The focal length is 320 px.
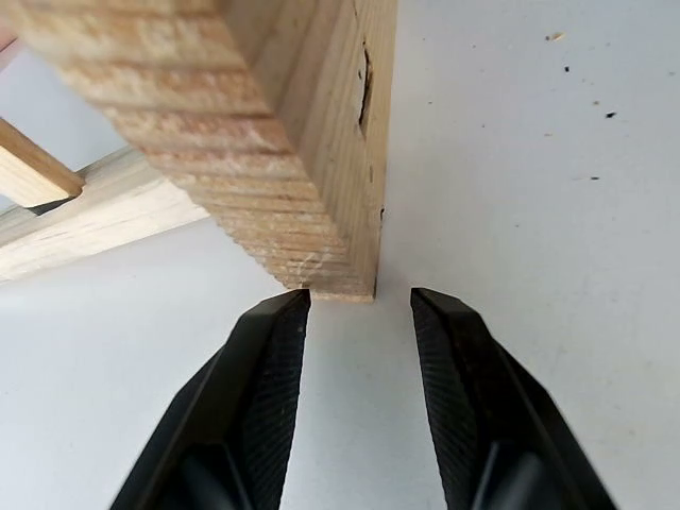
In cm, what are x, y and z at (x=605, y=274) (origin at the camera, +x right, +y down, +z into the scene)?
(7.5, 0.0, 9.5)

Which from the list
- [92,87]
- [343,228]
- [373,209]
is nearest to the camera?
[92,87]

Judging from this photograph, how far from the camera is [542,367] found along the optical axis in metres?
0.090

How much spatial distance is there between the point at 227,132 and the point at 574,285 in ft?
0.329

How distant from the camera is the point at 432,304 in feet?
0.249

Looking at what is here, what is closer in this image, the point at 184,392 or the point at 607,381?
the point at 184,392

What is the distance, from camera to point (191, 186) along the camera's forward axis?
0.061m

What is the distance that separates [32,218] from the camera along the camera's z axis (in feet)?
0.468

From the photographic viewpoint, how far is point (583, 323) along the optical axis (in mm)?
92

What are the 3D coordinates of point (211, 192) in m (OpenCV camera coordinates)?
(-0.027, -0.016, 0.062)

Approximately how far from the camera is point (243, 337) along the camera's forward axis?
66 millimetres

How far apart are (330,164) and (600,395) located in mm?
90

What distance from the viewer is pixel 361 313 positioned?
109 mm

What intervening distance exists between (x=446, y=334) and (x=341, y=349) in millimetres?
44

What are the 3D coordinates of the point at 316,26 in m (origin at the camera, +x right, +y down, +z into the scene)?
(-0.006, -0.047, 0.061)

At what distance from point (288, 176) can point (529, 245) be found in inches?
3.24

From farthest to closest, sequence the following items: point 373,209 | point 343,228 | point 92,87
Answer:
1. point 373,209
2. point 343,228
3. point 92,87

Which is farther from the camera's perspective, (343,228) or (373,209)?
(373,209)

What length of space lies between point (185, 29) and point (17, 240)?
16.1cm

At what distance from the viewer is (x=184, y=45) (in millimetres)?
45

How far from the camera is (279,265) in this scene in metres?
0.086

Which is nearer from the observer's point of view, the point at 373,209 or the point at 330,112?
the point at 330,112
